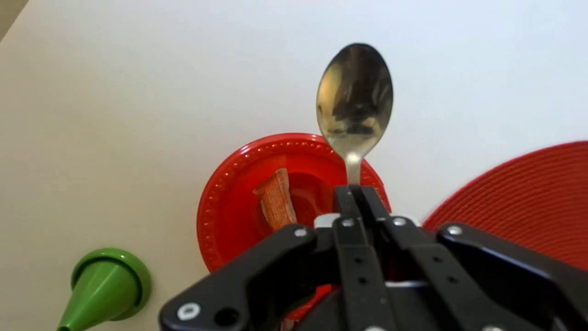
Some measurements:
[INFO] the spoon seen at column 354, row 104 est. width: 3.8 centimeters.
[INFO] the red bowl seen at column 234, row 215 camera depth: 27.0 centimeters.
